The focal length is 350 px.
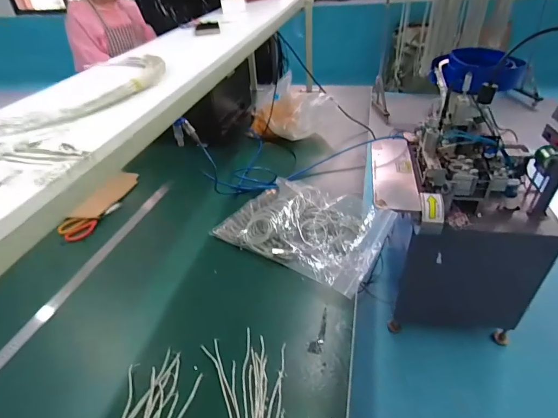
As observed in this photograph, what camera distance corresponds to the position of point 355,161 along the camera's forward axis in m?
1.395

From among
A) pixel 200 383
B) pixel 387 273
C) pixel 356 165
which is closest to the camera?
pixel 200 383

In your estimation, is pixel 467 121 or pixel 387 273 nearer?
pixel 467 121

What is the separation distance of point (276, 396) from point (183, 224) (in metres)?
0.572

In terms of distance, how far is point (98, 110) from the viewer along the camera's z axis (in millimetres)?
571

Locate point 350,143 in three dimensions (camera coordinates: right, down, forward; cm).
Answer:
(32.1, -29.6, 156.6)

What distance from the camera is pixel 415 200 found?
113.6cm

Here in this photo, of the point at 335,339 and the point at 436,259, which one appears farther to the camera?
the point at 436,259

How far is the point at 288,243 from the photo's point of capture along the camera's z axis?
957 mm

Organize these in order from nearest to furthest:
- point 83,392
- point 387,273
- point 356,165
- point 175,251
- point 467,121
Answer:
point 83,392, point 175,251, point 467,121, point 356,165, point 387,273

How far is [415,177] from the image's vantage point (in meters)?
1.271

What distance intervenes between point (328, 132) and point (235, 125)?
0.422 m

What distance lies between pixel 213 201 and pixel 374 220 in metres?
0.485

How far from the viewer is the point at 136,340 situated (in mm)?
940

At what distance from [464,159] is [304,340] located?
0.889m

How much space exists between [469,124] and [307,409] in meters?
1.076

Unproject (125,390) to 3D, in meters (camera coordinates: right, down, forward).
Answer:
(-0.305, 0.363, 0.690)

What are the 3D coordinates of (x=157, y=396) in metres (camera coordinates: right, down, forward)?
(-0.235, 0.363, 0.669)

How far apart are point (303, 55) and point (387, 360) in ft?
4.998

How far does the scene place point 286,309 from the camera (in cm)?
82.8

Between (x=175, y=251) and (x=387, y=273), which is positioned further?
(x=387, y=273)

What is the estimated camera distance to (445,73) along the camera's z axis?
61.51 inches

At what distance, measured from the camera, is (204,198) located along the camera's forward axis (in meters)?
1.047
